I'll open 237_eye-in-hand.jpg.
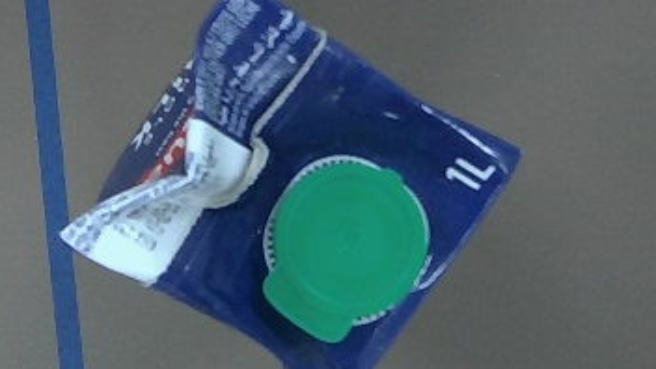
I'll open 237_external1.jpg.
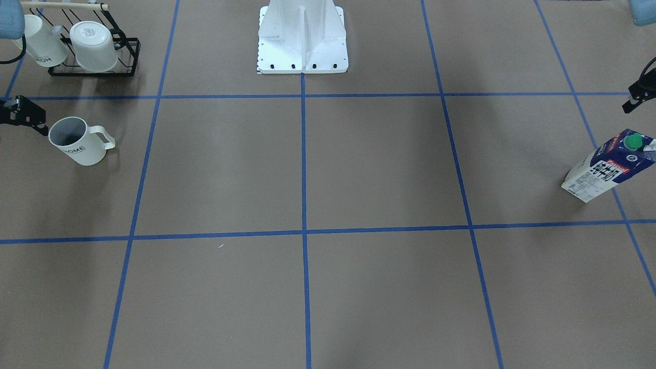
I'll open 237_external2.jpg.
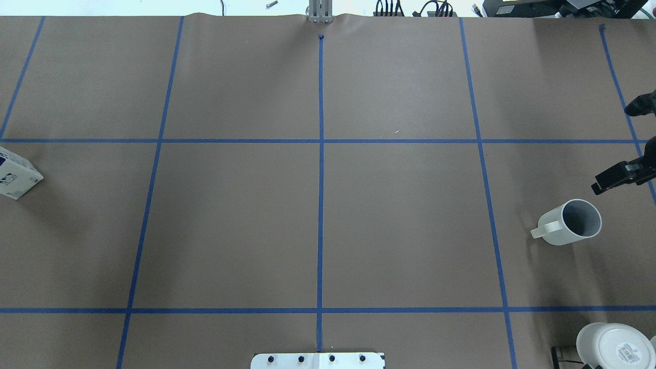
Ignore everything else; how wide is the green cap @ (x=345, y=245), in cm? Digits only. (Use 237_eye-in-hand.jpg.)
3.6
